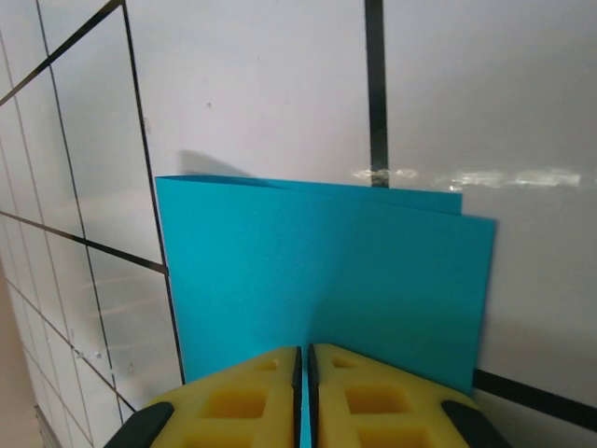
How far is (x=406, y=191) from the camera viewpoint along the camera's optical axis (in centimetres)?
6.8

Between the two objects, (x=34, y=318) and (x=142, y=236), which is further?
(x=34, y=318)

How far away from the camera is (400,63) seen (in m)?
0.065

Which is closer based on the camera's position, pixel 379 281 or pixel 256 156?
pixel 379 281

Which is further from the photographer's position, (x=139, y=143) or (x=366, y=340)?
(x=139, y=143)

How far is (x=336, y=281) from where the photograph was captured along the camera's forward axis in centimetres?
8.2

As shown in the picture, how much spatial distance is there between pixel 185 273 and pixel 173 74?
0.066 meters

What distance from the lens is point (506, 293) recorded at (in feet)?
0.198

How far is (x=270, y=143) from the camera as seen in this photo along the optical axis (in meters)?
0.091

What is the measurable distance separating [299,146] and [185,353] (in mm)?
101

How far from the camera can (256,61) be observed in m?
0.089

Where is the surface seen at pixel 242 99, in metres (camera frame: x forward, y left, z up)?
(0.095, 0.015, 0.033)

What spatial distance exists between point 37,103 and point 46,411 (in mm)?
480

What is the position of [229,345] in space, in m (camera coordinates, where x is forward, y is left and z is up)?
(0.120, 0.023, -0.038)

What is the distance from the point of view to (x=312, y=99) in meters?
0.080

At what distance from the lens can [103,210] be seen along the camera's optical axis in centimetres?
18.4

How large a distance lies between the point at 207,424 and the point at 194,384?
14 mm

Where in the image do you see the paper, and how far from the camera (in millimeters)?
(326, 271), 83 millimeters
